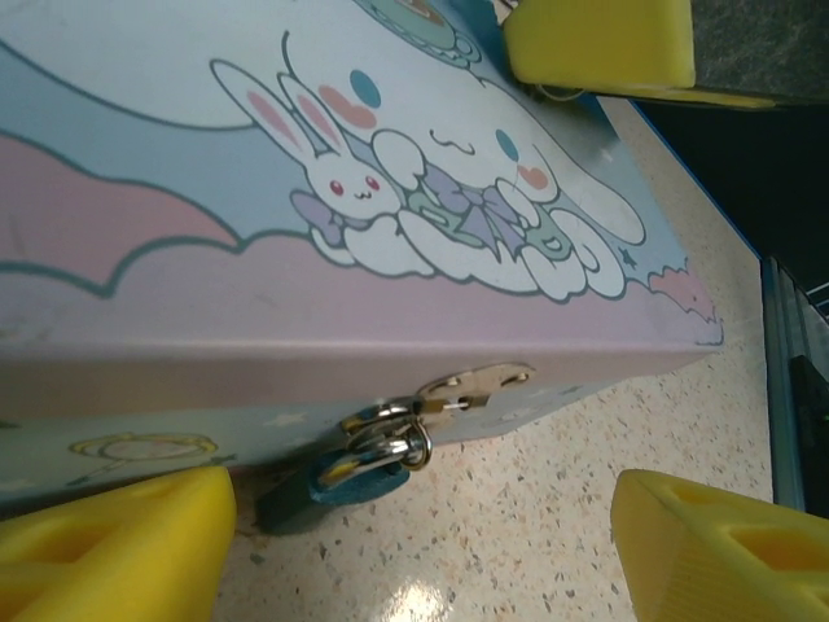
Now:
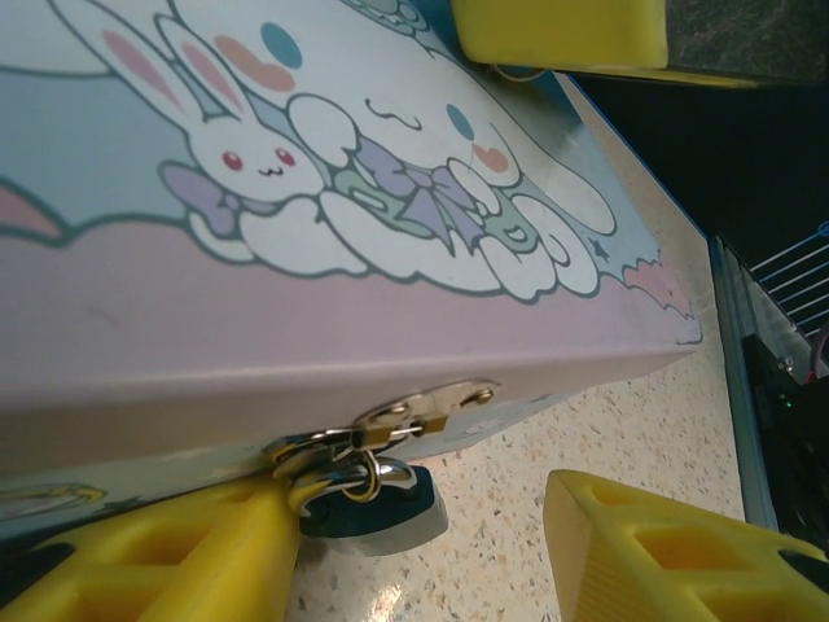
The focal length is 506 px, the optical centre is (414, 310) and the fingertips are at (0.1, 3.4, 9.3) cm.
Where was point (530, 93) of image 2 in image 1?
[572, 111]
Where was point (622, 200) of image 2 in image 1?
[653, 212]
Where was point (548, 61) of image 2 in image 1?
[587, 82]
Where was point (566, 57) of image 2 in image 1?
[604, 77]
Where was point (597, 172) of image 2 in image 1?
[631, 187]
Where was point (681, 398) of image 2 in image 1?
[716, 406]
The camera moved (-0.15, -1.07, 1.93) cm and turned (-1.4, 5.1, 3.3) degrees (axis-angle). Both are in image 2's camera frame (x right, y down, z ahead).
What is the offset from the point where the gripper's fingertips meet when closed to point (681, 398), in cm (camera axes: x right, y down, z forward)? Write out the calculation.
Same point in image 1: (716, 406)
Lens distortion: small
Without the rotation = (716, 406) rotated by (1.4, -5.1, -3.3) degrees = (661, 374)
Disparity in y = 374 - 398 = -24 px
Pixels from centre = 374 - 310 = 64 px
Depth = (focal length × move down - pixels from centre × move ahead) / disparity = (506 × (-1.07) - 64 × 1.93) / (-24) = (-541.42 - 123.52) / (-24) = -664.94 / (-24) = 27.7 cm
Right of the camera ≈ 14.8 cm
Down from the camera ≈ 4.9 cm
Offset = (right, down, depth) - fingertips = (14.8, 4.9, 27.7) - (0.1, 3.4, 9.3) = (14.7, 1.5, 18.4) cm
Between the fingers? no
